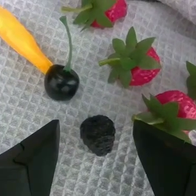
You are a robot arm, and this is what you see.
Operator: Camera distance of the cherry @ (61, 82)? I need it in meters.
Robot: About 0.115 m from the camera.
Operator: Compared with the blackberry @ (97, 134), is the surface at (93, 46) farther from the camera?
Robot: Yes
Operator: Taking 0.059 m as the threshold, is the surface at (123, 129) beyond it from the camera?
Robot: Yes
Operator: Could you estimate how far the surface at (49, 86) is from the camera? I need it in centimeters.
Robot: 11.7 cm.
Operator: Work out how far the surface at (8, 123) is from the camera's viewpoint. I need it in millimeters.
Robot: I'd say 118 mm.
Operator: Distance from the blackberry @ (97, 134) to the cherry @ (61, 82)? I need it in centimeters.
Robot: That's roughly 4.0 cm.
